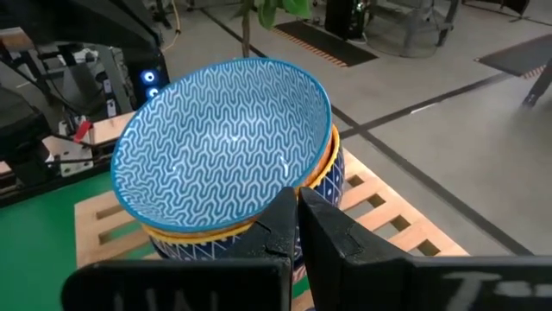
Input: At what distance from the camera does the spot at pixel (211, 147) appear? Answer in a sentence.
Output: The camera sees the spot at pixel (211, 147) at a depth of 185 mm.
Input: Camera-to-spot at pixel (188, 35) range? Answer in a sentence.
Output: In camera coordinates, the spot at pixel (188, 35) has a depth of 3625 mm.
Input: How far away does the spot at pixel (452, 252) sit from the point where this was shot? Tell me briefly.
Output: The spot at pixel (452, 252) sits 205 mm from the camera.
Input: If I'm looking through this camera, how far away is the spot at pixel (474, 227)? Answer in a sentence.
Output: Along the camera's viewing axis, the spot at pixel (474, 227) is 1370 mm out.
